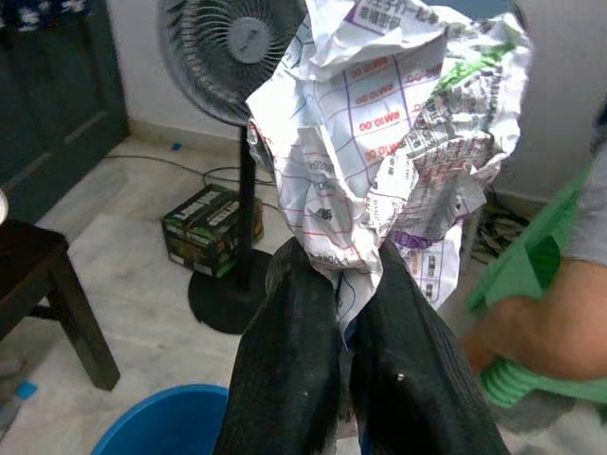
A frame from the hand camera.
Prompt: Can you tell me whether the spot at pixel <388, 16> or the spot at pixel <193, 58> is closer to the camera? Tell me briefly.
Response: That's the spot at pixel <388, 16>.

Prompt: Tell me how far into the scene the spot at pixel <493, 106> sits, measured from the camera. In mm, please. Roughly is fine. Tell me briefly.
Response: It's 74 millimeters away.

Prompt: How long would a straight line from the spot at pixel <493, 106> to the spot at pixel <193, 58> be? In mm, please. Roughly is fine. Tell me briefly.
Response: Straight line: 564 millimeters.

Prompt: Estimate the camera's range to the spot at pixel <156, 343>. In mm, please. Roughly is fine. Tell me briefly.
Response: The spot at pixel <156, 343> sits about 904 millimeters away.

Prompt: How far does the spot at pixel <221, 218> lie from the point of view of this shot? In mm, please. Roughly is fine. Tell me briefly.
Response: Depth: 1021 millimeters.

